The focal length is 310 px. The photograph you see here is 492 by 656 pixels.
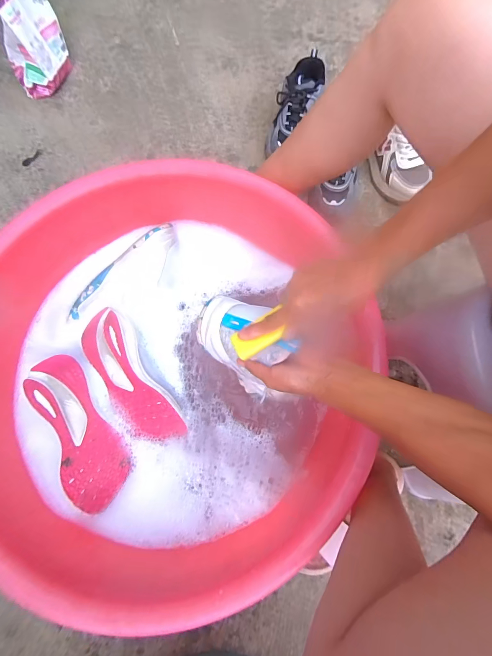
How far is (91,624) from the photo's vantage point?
0.361 meters

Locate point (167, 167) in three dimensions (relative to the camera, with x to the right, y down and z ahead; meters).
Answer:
(-0.140, -0.287, 0.554)

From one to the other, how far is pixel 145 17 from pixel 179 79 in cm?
28.7

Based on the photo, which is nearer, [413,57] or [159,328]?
[413,57]

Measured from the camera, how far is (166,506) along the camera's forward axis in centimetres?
50.9

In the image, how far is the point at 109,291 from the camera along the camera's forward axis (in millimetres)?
600

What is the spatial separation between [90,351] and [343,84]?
576 millimetres

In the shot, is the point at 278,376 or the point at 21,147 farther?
the point at 21,147

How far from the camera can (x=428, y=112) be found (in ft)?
1.106

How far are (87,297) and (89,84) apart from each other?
2.424 ft

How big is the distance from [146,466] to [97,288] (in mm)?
341

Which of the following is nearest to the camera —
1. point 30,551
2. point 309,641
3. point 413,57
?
point 309,641

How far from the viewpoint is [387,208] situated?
31.15 inches

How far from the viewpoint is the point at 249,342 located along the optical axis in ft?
1.177

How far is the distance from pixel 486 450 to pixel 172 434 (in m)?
0.443

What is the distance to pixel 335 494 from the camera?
0.441 metres

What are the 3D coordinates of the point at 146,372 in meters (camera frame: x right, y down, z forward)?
(-0.183, 0.083, 0.573)

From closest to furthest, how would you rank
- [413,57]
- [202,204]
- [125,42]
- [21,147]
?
[413,57] → [202,204] → [21,147] → [125,42]

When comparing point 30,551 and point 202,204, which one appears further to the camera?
point 202,204

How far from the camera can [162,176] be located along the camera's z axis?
56.1 centimetres

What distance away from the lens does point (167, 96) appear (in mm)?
882

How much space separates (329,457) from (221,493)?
18.7 cm

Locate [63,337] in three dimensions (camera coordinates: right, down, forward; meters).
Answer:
(-0.354, 0.019, 0.602)
